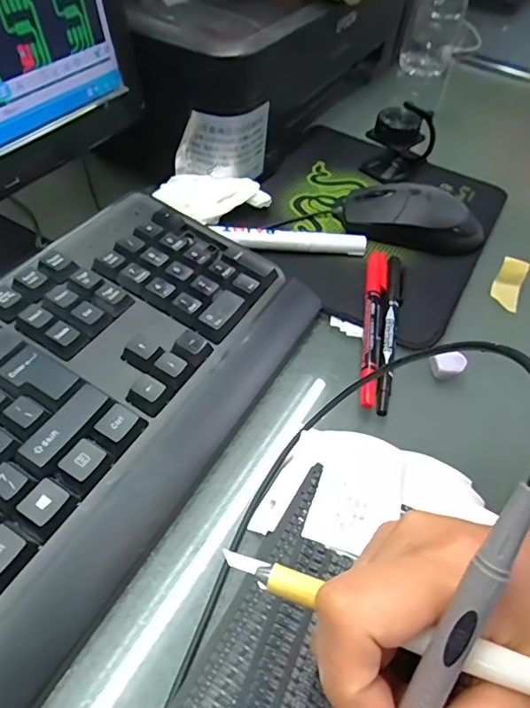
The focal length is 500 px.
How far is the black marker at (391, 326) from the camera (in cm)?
33.5
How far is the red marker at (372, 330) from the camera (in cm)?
33.6
